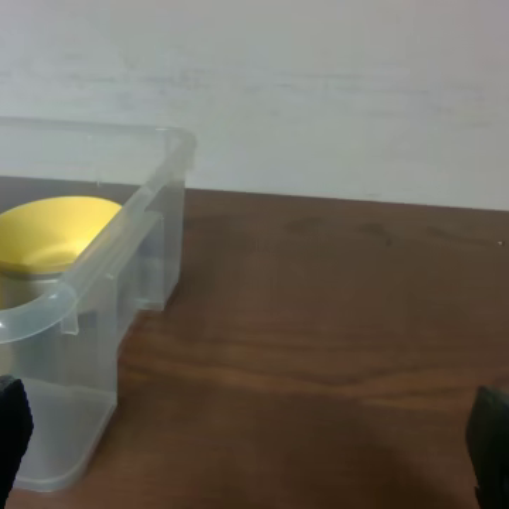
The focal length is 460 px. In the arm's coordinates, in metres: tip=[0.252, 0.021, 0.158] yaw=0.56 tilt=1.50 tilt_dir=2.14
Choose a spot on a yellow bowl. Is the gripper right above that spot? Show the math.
Yellow bowl: pixel (43, 232)
Where the gripper would land: below the picture
Offset right in the picture ≈ -0.173 m
Offset up in the picture ≈ 0.281 m
Picture right, in the arm's axes = (cos(yaw), sin(yaw)) = (cos(0.56), sin(0.56)) = (0.847, 0.531)
Picture up, in the arm's axes = (-sin(yaw), cos(yaw)) = (-0.531, 0.847)
Move = offset right × picture right + offset up × picture up = -0.173 × (0.847, 0.531) + 0.281 × (-0.531, 0.847) = (-0.296, 0.146) m
New position = tip + move = (0.252, 0.021) + (-0.296, 0.146) = (-0.044, 0.167) m
Distance to move = √((-0.296)² + 0.146²) = 0.330 m
Lined up (within 0.02 m)? 0.330 ≥ 0.02, so no
